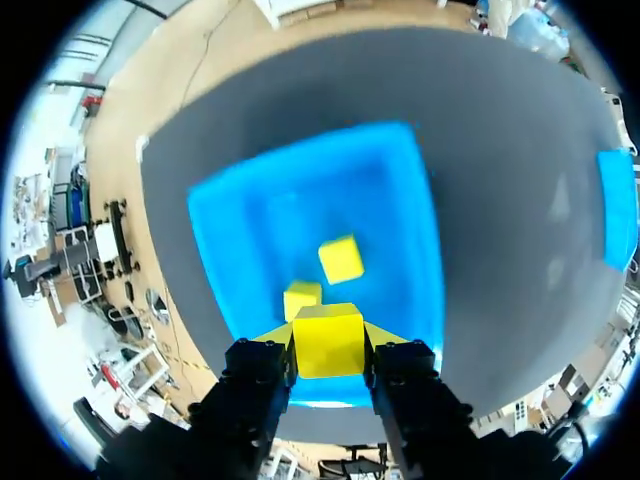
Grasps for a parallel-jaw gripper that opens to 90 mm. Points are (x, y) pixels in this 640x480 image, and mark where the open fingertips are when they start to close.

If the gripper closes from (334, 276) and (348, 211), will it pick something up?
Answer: No

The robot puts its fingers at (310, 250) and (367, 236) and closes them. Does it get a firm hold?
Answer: Yes

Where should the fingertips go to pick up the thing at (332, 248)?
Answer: [[307, 244], [376, 246]]

